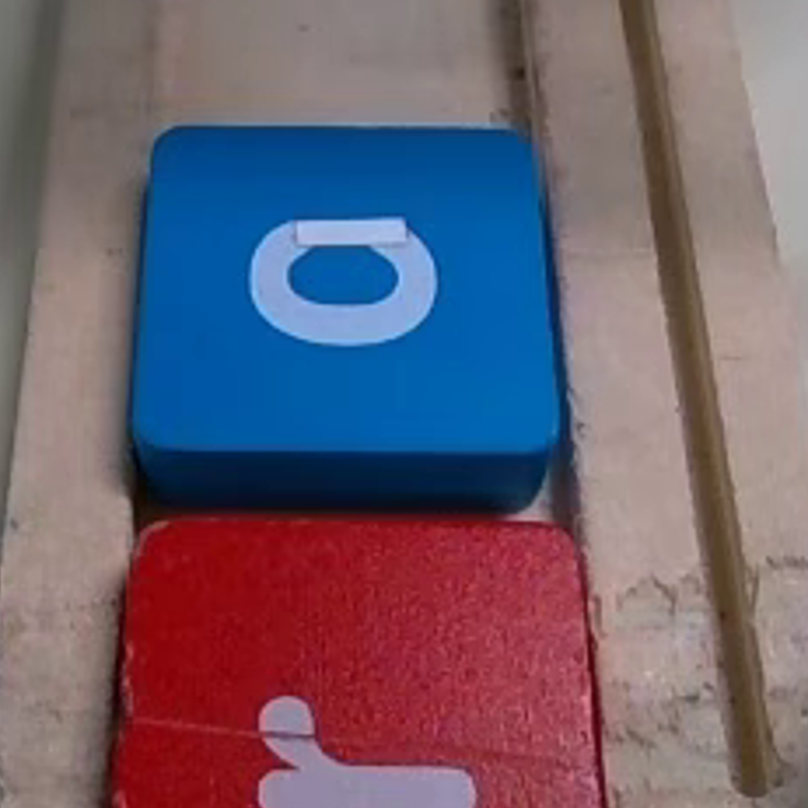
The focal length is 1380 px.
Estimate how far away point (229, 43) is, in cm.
12.2
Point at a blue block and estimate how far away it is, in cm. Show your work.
Location: (344, 281)
Endpoints: (139, 314), (552, 319)
Apparent size = √((552 - 139)² + (319 - 314)²) = 413 px
True size ≈ 3.0 cm
Depth = focal length · true size / apparent size = 1380 · 3.0 / 413 = 10.0 cm
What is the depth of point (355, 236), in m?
0.104
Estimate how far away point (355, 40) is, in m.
0.122
